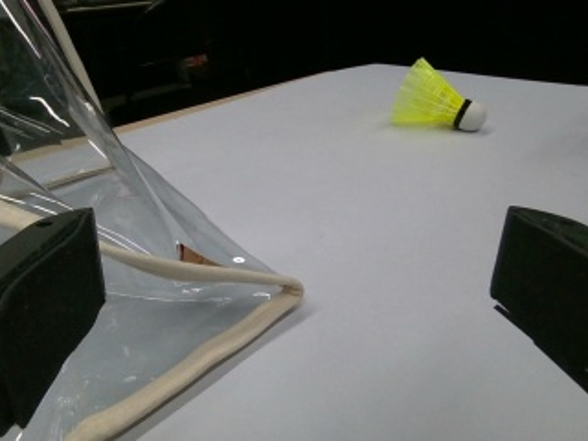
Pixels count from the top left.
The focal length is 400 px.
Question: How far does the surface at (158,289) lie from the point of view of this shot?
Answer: ~0.206 meters.

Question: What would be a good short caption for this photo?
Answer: A yellow shuttlecock and a clear plastic item with cream trim on a pale table.

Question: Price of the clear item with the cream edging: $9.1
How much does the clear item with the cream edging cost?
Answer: It costs $9.1.

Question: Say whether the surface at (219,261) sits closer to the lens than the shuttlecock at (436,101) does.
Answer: Yes.

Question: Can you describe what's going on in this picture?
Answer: A pale tabletop holds a bright yellow shuttlecock with a white tip and a black band, lying on its side towards the back. On the left is a clear plastic item with cream-coloured edging, and dark gripper fingers show at both sides of the view. The background beyond the table is mostly dark.

